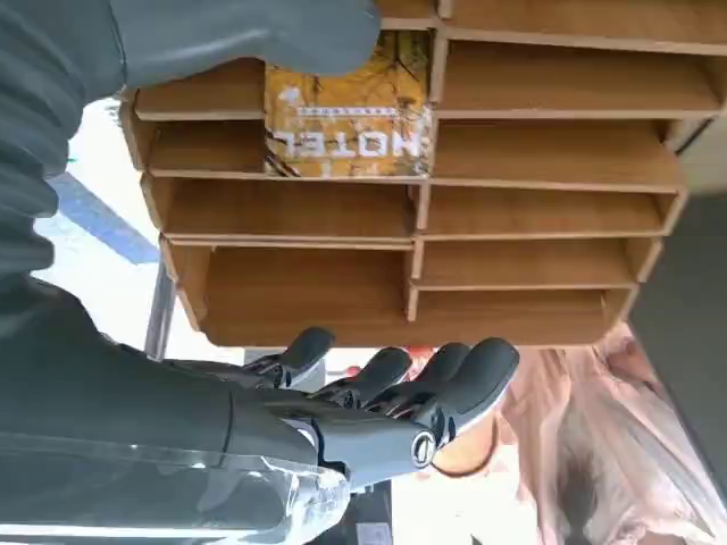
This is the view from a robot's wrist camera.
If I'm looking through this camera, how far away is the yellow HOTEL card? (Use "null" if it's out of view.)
16.1 cm
